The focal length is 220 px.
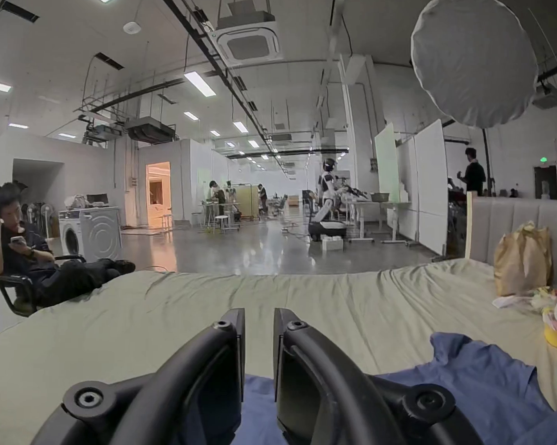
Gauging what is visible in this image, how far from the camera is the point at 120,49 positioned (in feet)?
11.022

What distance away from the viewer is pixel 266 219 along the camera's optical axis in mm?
7179

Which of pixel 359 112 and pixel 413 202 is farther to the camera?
pixel 359 112

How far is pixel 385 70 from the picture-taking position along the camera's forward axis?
5.293 meters

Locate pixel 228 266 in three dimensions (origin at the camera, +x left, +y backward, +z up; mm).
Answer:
(698, -3045, -625)

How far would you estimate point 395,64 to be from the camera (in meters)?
4.982

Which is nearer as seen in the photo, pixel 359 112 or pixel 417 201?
pixel 417 201

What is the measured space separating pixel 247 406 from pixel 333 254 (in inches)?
123.46

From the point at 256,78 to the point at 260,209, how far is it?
429.0 cm

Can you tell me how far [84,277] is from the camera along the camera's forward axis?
28.23 inches

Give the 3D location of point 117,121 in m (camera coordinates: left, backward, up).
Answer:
(4.976, -5.233, 3.168)

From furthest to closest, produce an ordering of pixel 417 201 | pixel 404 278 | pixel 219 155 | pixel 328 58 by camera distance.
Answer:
pixel 219 155
pixel 328 58
pixel 417 201
pixel 404 278

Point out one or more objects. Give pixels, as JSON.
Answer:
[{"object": "shirt", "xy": [471, 379]}, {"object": "chair", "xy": [24, 281]}]

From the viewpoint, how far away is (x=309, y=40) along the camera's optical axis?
14.021ft

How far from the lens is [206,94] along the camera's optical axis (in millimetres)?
4423

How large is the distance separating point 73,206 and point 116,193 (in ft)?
17.120

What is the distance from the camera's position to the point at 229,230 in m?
5.870

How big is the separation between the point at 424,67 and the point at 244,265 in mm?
2931
